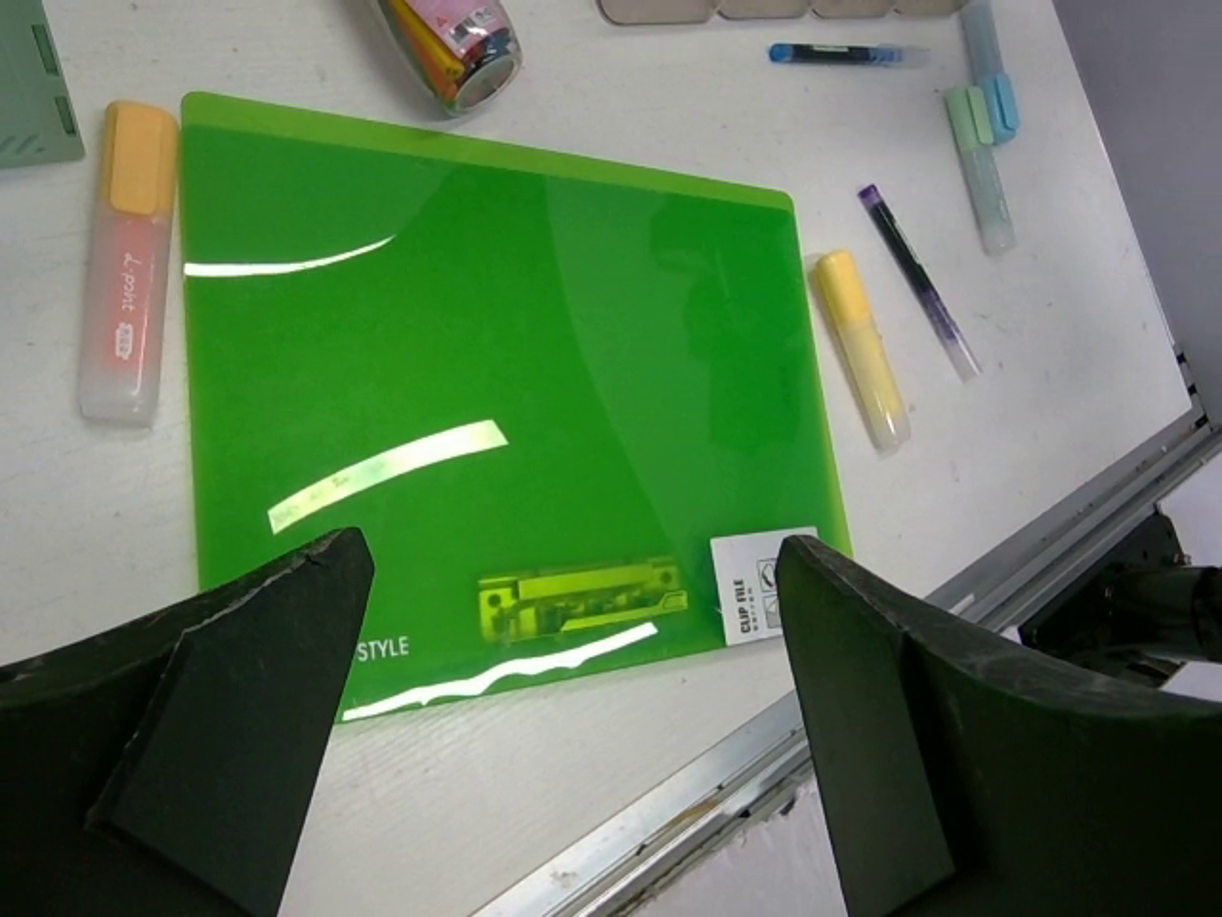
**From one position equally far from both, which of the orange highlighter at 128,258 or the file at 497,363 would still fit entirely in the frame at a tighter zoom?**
The orange highlighter

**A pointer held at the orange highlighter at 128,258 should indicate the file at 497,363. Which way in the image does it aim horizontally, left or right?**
Right

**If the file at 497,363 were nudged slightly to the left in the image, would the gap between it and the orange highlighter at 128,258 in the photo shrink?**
Yes

